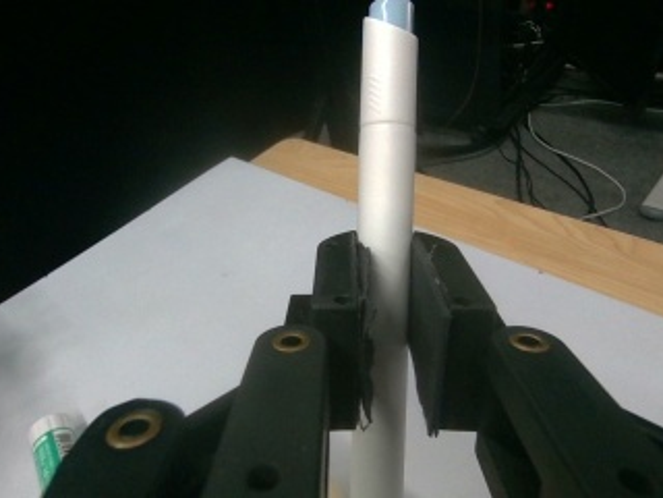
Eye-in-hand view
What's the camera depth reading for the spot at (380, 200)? 4 inches
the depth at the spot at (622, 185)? 53 inches
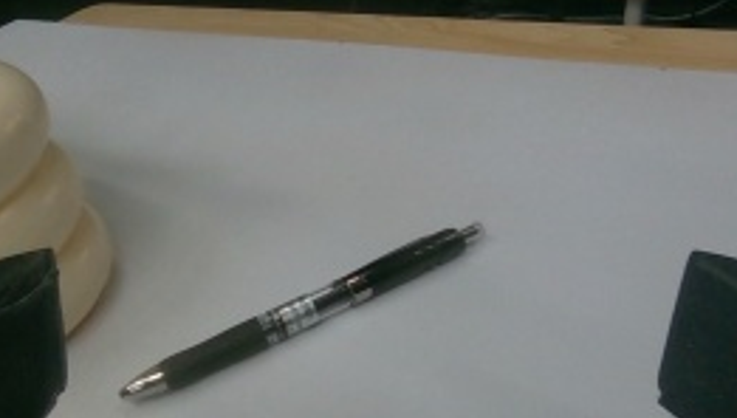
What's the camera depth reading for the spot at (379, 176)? 12 inches
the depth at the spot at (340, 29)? 20 inches
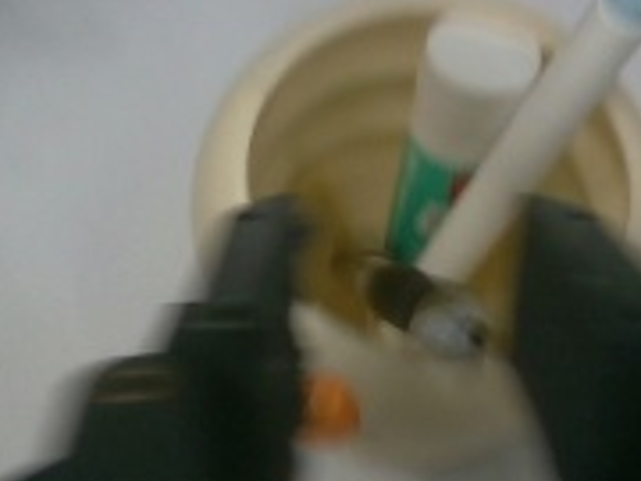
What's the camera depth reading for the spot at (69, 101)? 11 inches
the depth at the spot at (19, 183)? 10 inches
